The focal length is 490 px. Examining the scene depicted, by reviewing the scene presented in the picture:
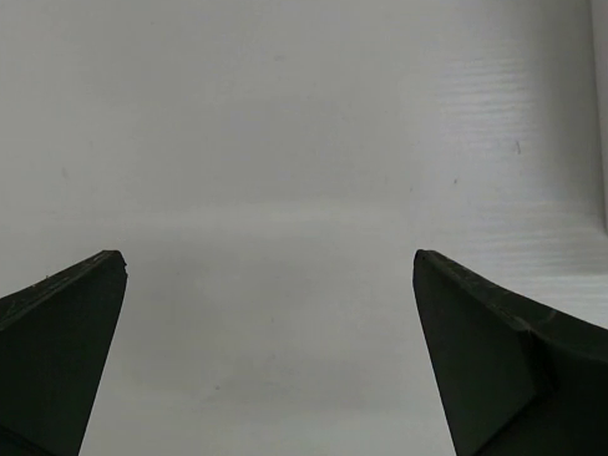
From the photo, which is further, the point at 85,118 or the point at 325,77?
the point at 85,118

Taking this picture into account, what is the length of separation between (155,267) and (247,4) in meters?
0.16

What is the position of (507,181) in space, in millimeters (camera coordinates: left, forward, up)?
(-102, 248, 24)

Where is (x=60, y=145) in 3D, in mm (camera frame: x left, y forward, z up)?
(155, 300, 53)

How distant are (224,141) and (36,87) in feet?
0.44

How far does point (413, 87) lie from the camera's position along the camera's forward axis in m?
0.25

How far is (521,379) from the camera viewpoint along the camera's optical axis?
8.5cm

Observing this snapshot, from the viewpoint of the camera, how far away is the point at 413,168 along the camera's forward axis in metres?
0.26

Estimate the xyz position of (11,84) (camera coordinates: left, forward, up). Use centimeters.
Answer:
(19.1, 30.4, 9.4)

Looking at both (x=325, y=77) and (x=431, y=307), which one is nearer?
(x=431, y=307)

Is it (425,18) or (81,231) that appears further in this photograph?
(81,231)

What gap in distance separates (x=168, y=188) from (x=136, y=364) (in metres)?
0.11

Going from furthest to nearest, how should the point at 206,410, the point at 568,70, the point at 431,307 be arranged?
1. the point at 206,410
2. the point at 568,70
3. the point at 431,307

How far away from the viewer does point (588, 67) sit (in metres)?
0.23

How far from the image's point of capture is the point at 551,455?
0.08m

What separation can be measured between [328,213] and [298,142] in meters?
0.04

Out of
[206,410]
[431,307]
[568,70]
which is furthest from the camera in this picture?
[206,410]

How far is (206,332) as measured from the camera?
29.0 cm

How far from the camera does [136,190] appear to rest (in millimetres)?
292

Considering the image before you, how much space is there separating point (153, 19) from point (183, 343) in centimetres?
19.4

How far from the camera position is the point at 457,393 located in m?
0.12

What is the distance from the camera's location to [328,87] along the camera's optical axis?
26.2 cm

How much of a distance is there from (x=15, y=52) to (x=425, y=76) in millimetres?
257
